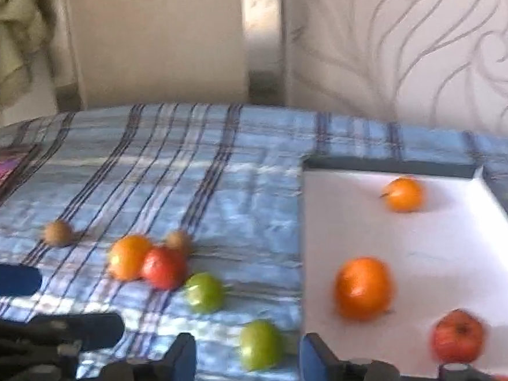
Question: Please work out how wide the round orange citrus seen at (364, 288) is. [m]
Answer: 0.037 metres

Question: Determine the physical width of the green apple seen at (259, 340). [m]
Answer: 0.025 metres

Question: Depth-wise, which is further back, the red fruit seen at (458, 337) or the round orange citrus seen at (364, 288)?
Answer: the round orange citrus

